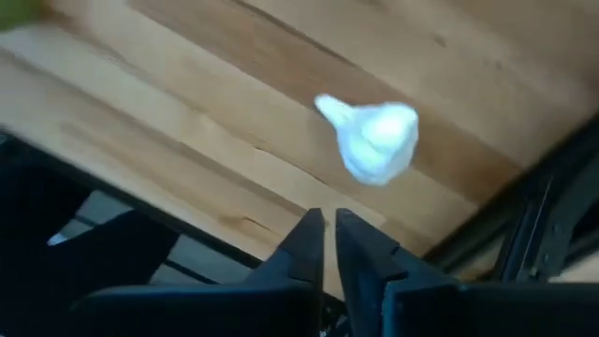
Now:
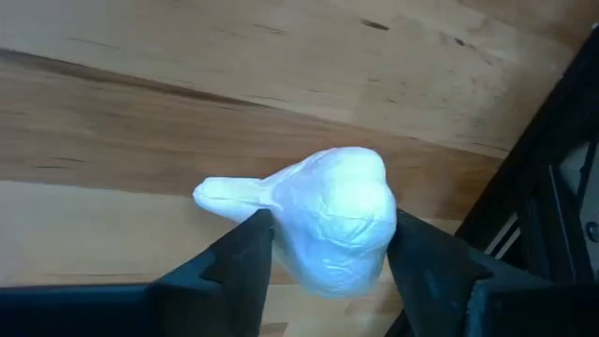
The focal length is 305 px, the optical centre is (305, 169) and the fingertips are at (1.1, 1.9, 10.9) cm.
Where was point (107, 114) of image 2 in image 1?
[287, 48]
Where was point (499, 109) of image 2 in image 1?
[526, 123]
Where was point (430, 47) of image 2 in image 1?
[474, 63]
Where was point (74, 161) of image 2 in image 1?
[258, 64]
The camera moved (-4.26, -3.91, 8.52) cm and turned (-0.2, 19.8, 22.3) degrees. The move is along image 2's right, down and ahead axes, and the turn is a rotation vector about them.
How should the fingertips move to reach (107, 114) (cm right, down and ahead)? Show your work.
Match in image 1: (287, 48)
Lens distortion: small
With the camera's turn undone = (287, 48) rotated by (0.2, -19.8, -22.3) degrees = (125, 73)
Disparity in y = 73 - 114 = -41 px
Pixels from centre = 73 - 169 = -96 px
Depth = (focal length * move down - pixels from centre * move ahead) / disparity = (305 * (-3.91) - (-96) * 8.52) / (-41) = (-1192.55 - (-817.92)) / (-41) = -374.63 / (-41) = 9.1 cm
Right of the camera = (x - centre x) * depth / focal length = (107 - 305) * 9.1 / 305 = -5.9 cm
Down from the camera = (y - centre y) * depth / focal length = (114 - 169) * 9.1 / 305 = -1.6 cm
Offset = (right, down, depth) - fingertips = (-5.9, -1.6, 9.1) - (1.1, 1.9, 10.9) = (-7.0, -3.5, -1.8) cm
Would the fingertips close on that exact spot? no
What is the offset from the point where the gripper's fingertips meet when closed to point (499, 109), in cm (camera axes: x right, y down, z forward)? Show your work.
Match in image 1: (526, 123)
Lens distortion: small
With the camera's turn undone = (526, 123) rotated by (0.2, -19.8, -22.3) degrees = (368, 79)
Disparity in x = 368 - 499 = -131 px
Pixels from centre = 368 - 305 = 63 px
Depth = (focal length * move right - pixels from centre * move ahead) / disparity = (305 * (-4.26) - 63 * 8.52) / (-131) = (-1299.3 - 536.76) / (-131) = -1836.06 / (-131) = 14.0 cm
Right of the camera = (x - centre x) * depth / focal length = (499 - 305) * 14.0 / 305 = 8.9 cm
Down from the camera = (y - centre y) * depth / focal length = (109 - 169) * 14.0 / 305 = -2.8 cm
Offset = (right, down, depth) - fingertips = (8.9, -2.8, 14.0) - (1.1, 1.9, 10.9) = (7.8, -4.7, 3.1) cm
Would the fingertips close on that exact spot? no
